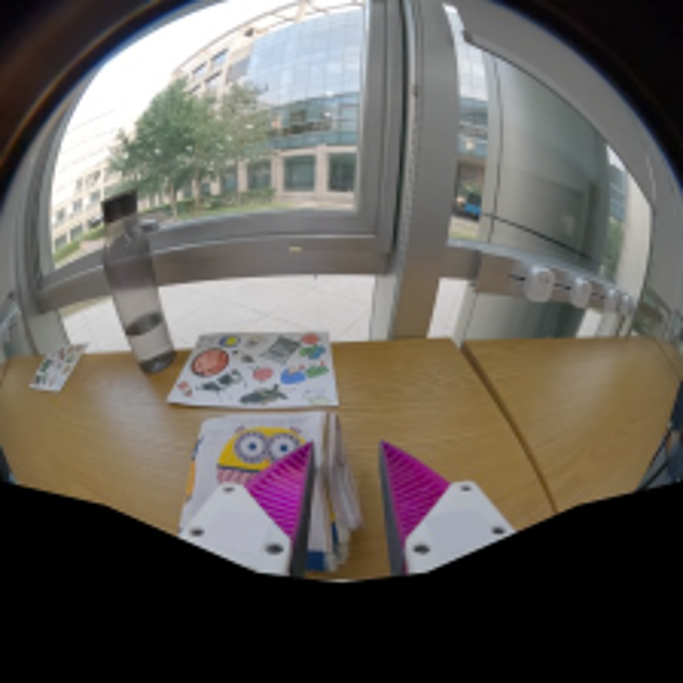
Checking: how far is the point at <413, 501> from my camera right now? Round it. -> 9 cm
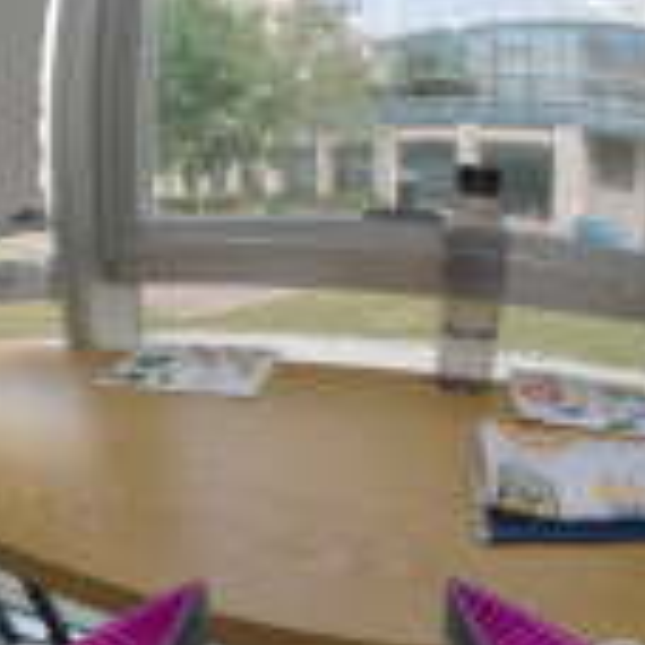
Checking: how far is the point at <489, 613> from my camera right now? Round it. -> 11 cm
